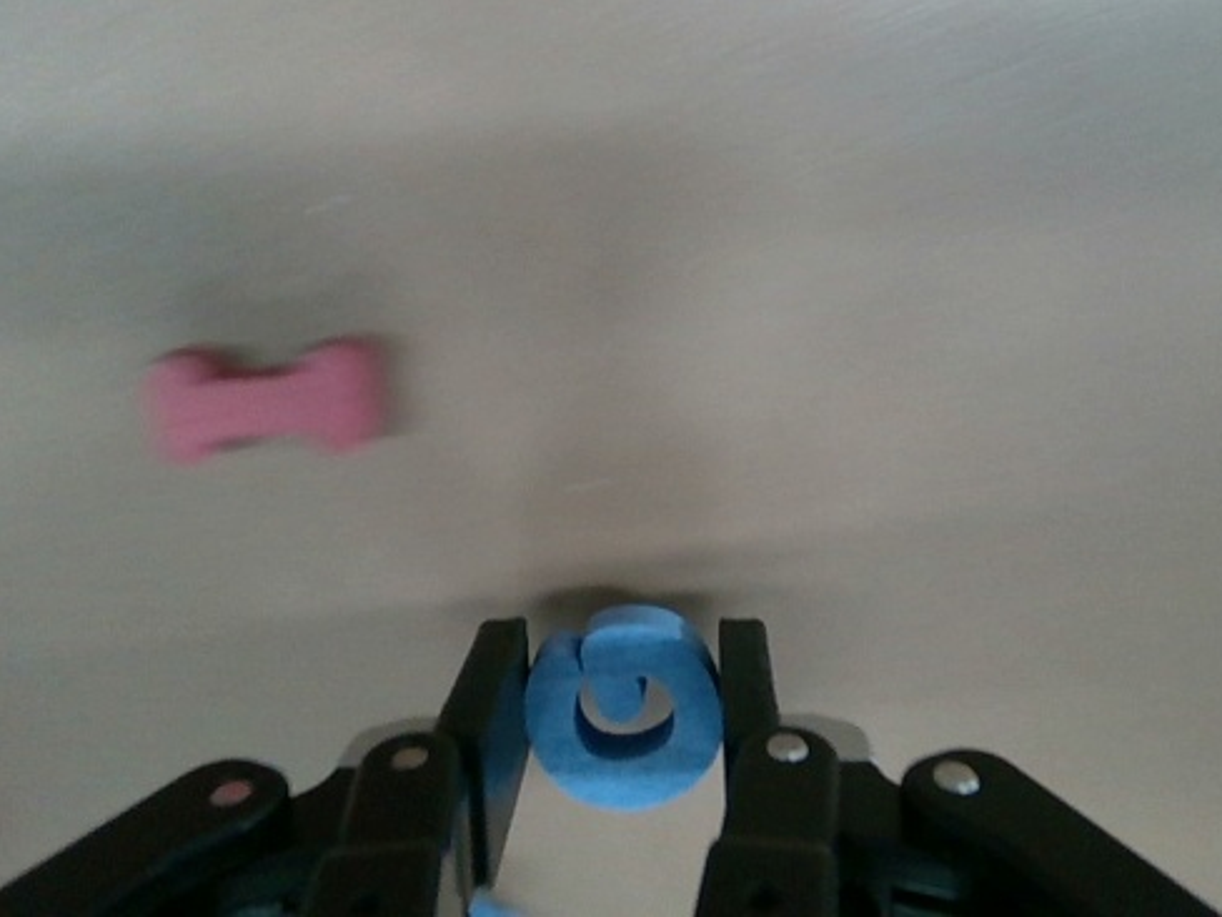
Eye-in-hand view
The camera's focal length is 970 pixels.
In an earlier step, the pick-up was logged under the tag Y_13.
How far does the round blue letter at pixel (614, 712) lie from the point of view of this shot? [centimetres] Just the number.
Answer:
14.9
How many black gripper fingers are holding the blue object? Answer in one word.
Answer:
Two
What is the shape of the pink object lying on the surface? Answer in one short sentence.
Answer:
It is shaped like a dog bone.
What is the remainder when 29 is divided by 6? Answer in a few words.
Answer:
The remainder is 5
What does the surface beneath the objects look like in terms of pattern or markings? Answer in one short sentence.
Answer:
It is mostly plain and greyish, with soft shadows and a few faint light streaks.
how wide the round blue letter at pixel (614, 712) is? [centimetres] Just the number.
Answer:
3.1
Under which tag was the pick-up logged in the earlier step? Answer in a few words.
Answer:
The tag Y_13
